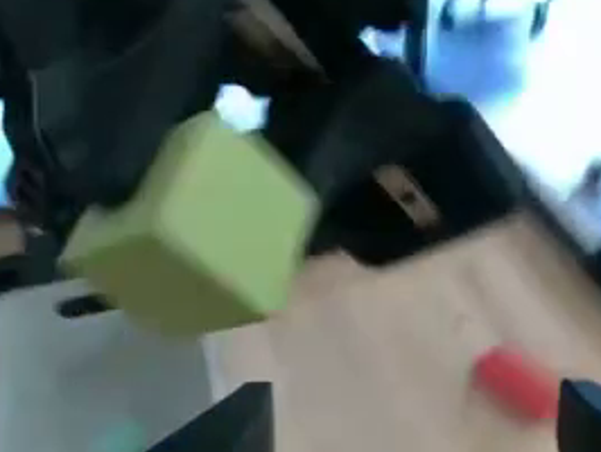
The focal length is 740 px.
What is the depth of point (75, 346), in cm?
51.8
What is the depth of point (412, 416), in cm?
50.3
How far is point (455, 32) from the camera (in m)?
3.194
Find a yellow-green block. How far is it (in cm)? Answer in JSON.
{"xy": [193, 256], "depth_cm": 12.6}
